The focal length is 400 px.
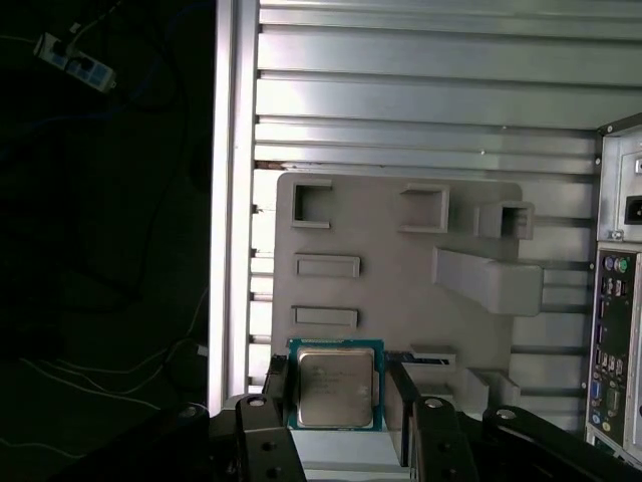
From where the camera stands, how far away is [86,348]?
4.061 feet

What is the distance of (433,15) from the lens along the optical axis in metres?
0.348

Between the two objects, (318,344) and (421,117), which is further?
(421,117)

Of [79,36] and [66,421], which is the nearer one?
[79,36]

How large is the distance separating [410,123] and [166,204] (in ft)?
3.300

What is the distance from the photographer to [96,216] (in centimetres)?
120.0

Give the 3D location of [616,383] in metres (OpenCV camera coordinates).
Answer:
(0.242, 0.109, 0.320)

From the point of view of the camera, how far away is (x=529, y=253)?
0.360 metres

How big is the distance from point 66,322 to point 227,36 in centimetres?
120.6

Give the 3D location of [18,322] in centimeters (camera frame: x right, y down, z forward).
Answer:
(-94.2, 23.2, 123.2)

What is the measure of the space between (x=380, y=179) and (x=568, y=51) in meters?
0.201

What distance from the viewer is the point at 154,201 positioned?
1199 mm

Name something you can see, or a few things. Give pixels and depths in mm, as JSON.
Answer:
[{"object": "grey parts tray", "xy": [401, 300], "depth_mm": 357}, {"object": "cpu", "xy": [335, 378], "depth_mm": 154}]

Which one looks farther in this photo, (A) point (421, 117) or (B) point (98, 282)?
(B) point (98, 282)

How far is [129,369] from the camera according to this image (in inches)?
48.80

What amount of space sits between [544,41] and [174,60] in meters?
1.102

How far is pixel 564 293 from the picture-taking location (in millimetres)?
361

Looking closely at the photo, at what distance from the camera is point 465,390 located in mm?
352
